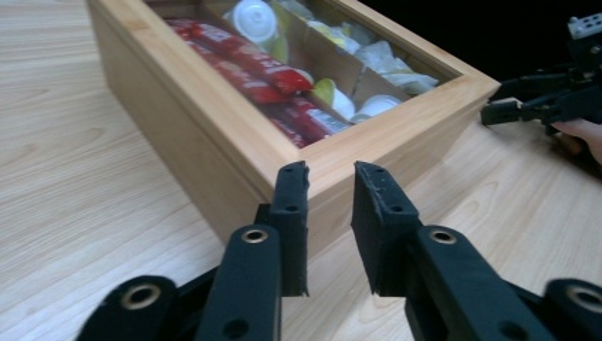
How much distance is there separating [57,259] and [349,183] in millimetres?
164

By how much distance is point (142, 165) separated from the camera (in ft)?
0.73

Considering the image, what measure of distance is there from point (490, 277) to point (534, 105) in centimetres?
37.0

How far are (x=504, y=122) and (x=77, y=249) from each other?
1.412 feet

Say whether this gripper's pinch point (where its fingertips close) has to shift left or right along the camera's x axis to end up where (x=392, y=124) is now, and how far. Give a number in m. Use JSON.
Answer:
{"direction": "right", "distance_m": 0.042}

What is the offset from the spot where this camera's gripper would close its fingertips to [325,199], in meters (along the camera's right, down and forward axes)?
(0.001, 0.005, 0.025)

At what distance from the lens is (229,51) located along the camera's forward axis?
0.688 feet

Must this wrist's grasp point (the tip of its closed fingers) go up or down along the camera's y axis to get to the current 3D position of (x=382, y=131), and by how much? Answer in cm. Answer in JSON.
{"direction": "up", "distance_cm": 2.9}

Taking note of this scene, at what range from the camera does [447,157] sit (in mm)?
319

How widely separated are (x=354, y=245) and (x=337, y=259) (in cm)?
1.9

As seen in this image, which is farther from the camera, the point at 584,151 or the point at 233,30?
the point at 584,151

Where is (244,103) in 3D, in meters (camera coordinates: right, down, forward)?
(-0.028, -0.034, 0.154)

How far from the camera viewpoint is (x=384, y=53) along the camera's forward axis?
0.28 meters

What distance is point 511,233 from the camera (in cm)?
26.5

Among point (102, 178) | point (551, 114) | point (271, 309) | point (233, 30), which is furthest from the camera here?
point (551, 114)

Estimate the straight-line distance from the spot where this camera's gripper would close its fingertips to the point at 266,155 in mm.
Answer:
34

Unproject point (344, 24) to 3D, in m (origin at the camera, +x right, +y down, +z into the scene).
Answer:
(0.044, -0.150, 0.315)

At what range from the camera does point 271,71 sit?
0.626 ft

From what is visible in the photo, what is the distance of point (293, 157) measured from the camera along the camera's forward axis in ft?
0.45

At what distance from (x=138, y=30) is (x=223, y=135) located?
9.7 centimetres

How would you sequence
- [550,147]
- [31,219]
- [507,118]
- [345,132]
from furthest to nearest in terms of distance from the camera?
[550,147] → [507,118] → [31,219] → [345,132]

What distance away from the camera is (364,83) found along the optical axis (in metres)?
0.25

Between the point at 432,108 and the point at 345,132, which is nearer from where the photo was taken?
the point at 345,132

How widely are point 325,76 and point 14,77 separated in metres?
0.26

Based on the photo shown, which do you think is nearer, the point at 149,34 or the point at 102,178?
the point at 149,34

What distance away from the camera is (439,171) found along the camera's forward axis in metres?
0.30

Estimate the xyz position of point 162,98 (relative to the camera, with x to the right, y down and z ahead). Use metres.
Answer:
(-0.080, -0.042, 0.178)
